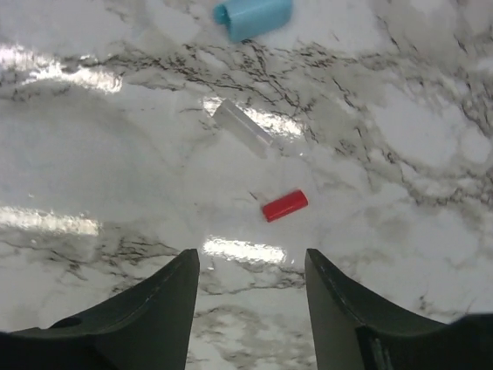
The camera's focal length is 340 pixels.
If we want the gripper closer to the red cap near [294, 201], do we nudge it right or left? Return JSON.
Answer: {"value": "right"}
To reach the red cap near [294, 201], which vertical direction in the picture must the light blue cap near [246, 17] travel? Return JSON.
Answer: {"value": "down"}
